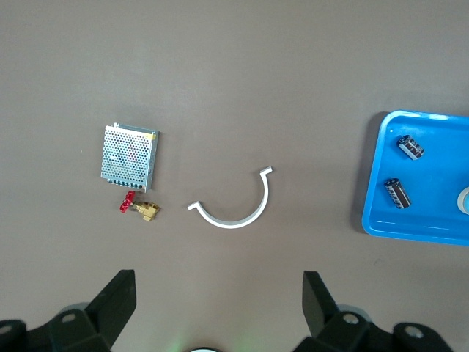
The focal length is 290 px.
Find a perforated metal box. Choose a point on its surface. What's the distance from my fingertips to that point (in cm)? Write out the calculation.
Where the fingertips would meet: pixel (219, 286), depth ≈ 16.4 cm
Perforated metal box: pixel (129, 149), depth ≈ 58.1 cm
Forward = object depth - fingertip depth = 58.1 - 16.4 = 41.7 cm
Right of the fingertips ≈ -21.0 cm
Down from the fingertips ≈ -12.2 cm
Distance = √(forward² + right² + down²) = √(41.7² + (-21.0)² + (-12.2)²) = 48.3 cm
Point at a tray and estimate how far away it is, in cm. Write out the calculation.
Pixel: (434, 179)
Edges: (414, 239), (428, 113)
Apparent span = √((428 - 414)² + (239 - 113)²) = 127 px
Actual span ≈ 26.1 cm
Distance from the camera = focal length · actual span / apparent span = 290 · 26.1 / 127 = 59.6 cm
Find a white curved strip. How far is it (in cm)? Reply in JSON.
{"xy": [222, 224], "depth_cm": 62.0}
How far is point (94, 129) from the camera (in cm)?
60.9
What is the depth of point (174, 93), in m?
0.590
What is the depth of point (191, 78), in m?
0.583
